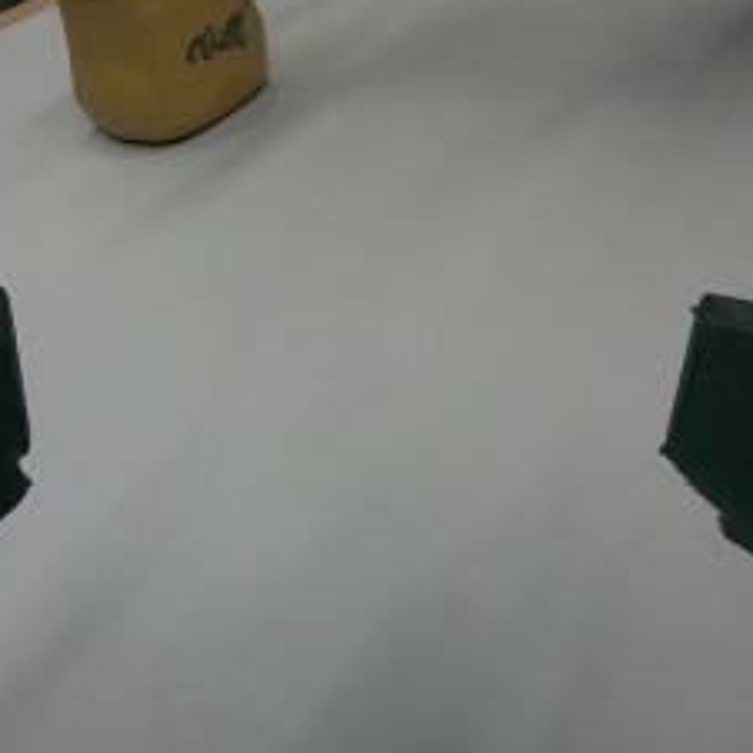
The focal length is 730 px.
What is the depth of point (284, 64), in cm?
34.2
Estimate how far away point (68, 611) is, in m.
0.152
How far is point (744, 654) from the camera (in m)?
0.127
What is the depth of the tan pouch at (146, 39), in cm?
29.2
